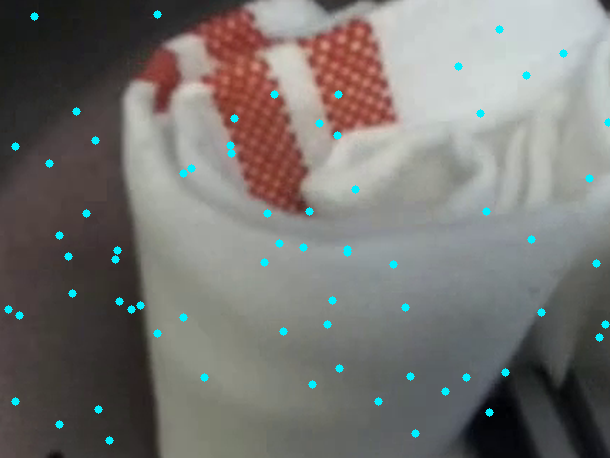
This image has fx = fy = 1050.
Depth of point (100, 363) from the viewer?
about 18.2 centimetres
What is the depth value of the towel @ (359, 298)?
about 14.8 centimetres
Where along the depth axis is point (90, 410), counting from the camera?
about 18.3 centimetres
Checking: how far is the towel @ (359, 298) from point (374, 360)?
about 1.1 centimetres
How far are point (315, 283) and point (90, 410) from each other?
about 5.8 centimetres
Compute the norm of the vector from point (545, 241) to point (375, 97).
about 3.8 centimetres
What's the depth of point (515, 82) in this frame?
about 16.5 centimetres
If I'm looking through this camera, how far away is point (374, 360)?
about 15.2 centimetres
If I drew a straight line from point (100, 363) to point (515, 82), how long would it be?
about 8.4 centimetres
